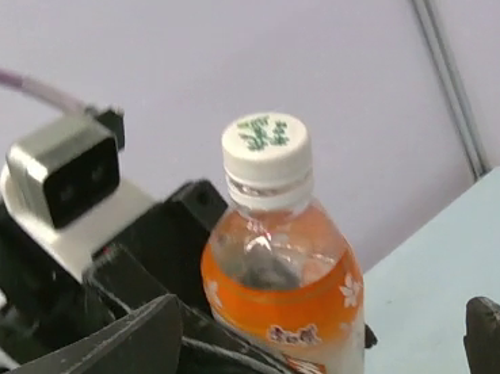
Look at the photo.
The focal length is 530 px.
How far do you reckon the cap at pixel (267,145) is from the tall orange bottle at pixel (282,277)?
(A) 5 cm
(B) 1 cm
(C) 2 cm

(A) 5 cm

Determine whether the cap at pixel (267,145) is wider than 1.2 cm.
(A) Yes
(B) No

(A) Yes

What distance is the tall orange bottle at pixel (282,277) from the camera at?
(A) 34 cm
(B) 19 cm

(B) 19 cm

